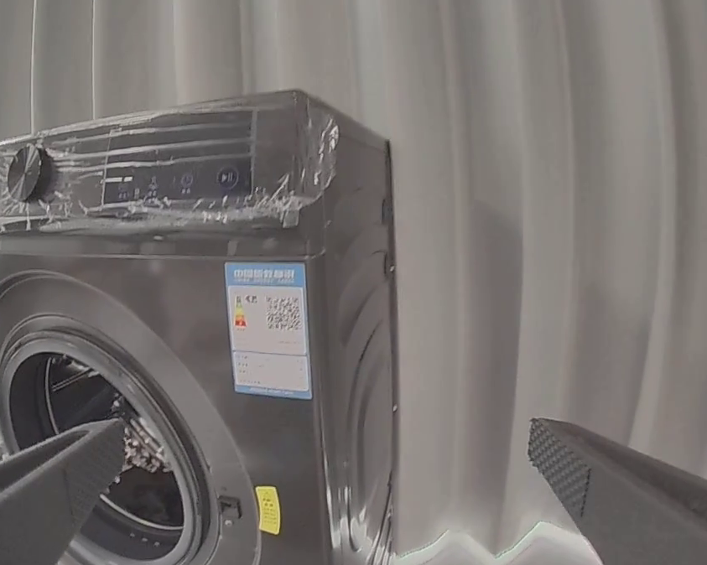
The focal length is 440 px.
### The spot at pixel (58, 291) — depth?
around 397 millimetres

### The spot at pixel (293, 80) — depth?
around 724 millimetres

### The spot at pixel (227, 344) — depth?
around 350 millimetres

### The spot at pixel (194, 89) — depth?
around 766 millimetres

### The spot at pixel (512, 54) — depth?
around 614 millimetres

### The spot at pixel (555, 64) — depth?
around 643 millimetres

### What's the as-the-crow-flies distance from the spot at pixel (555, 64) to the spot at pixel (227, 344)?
around 677 millimetres

